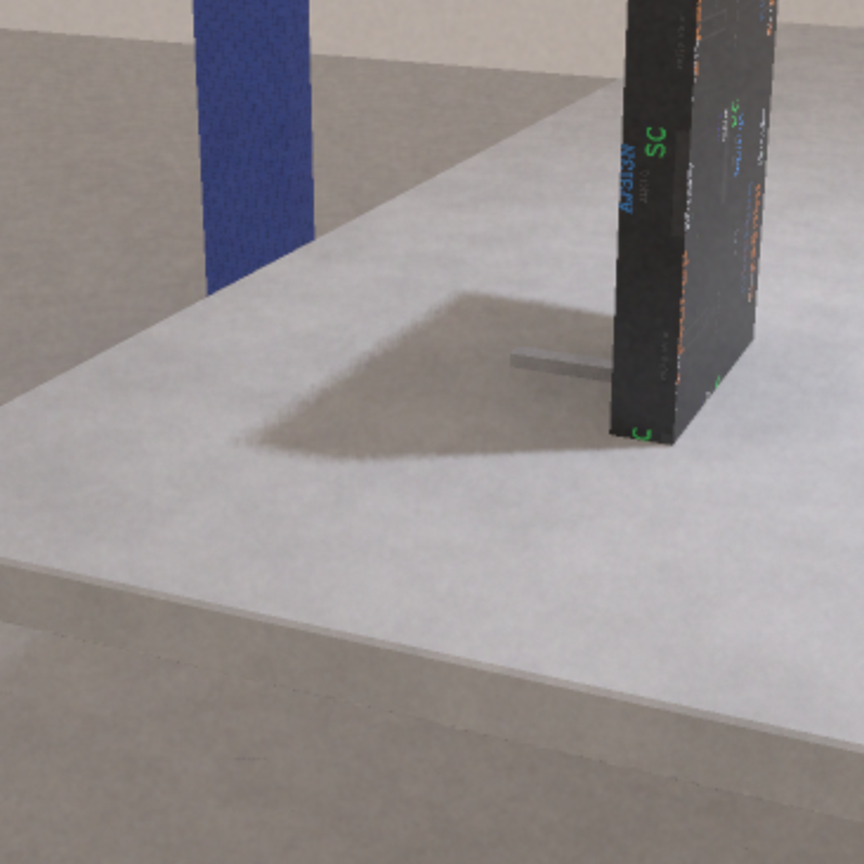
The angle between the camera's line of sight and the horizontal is 23°.
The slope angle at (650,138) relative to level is 90°.
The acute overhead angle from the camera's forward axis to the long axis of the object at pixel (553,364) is 66°.
